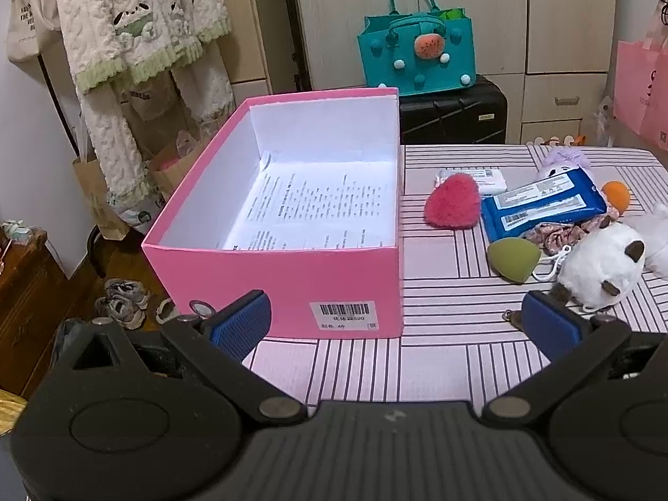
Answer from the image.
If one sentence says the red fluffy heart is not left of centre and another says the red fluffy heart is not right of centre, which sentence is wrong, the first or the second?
The second.
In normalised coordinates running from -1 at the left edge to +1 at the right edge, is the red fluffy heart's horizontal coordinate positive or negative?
Positive.
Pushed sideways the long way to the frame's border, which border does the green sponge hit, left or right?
Left.
